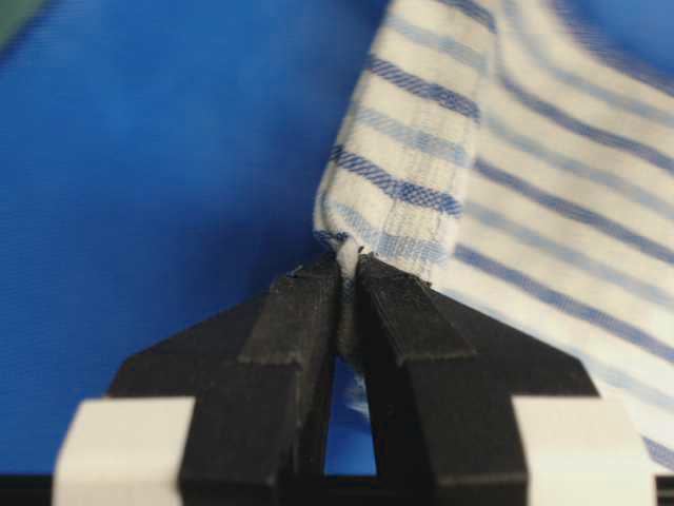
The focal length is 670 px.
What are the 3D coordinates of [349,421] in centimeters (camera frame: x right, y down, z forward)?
(0.7, 4.8, 18.5)

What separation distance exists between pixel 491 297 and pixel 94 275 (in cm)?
11.2

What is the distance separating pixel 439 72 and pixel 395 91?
1.4cm

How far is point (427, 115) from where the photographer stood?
0.181m

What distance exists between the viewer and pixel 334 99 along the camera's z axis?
0.683 feet

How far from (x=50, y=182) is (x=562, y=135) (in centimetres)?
15.2

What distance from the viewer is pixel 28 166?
0.203 metres

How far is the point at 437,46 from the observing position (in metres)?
0.186

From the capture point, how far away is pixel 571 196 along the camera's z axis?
0.615ft

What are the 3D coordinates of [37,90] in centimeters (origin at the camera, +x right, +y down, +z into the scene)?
(-9.0, -5.0, 21.0)

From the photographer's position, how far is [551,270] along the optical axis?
184 millimetres

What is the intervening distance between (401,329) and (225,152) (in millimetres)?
122

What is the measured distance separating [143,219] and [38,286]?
0.035 meters

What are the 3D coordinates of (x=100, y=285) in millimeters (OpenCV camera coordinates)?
(-65, 10, 192)

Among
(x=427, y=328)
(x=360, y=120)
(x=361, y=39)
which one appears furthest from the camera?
(x=361, y=39)

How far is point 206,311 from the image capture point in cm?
19.0

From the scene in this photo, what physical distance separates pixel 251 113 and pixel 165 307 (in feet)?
0.212

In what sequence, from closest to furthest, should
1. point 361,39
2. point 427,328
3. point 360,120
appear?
point 427,328
point 360,120
point 361,39

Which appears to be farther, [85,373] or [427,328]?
[85,373]

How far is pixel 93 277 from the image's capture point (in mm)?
193

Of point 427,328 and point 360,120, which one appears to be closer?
point 427,328

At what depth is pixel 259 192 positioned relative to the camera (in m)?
0.200

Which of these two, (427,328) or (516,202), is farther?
(516,202)
